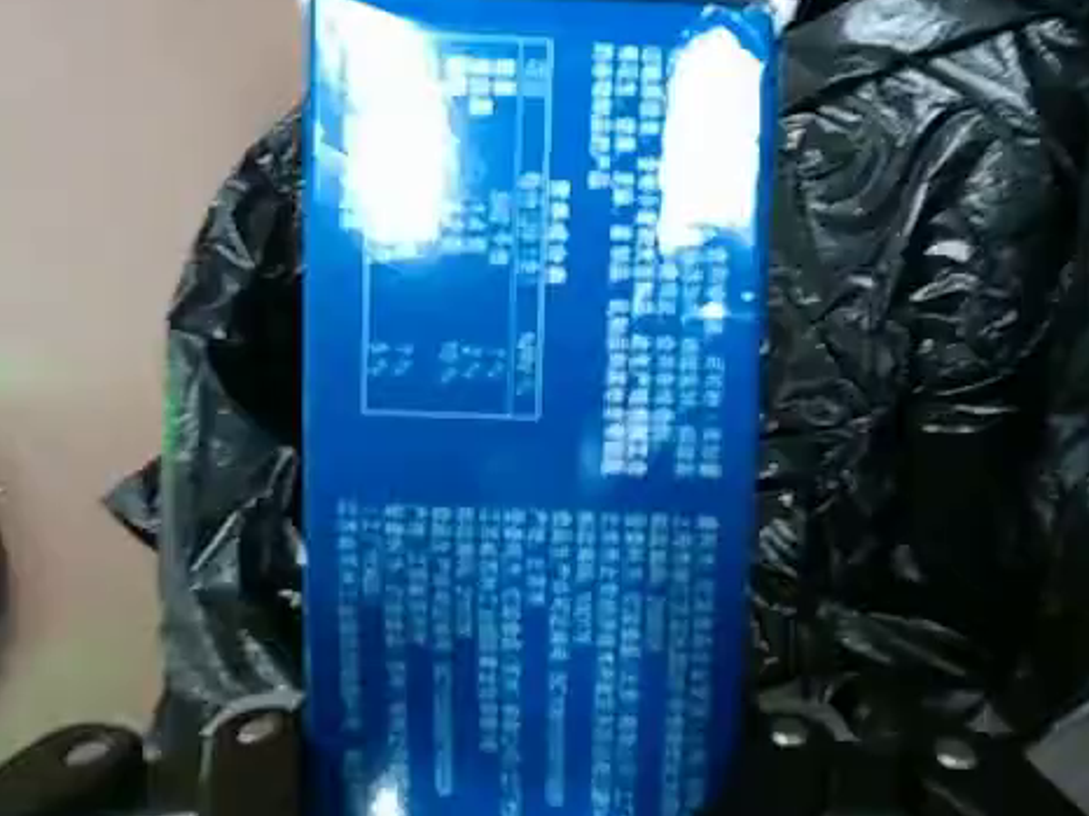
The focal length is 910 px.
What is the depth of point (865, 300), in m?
0.252
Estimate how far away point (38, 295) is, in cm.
36.6
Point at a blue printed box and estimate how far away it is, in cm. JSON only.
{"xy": [531, 408], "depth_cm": 9.4}
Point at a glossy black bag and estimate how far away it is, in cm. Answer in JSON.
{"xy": [966, 225], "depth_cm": 24.3}
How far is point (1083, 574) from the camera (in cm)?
17.5
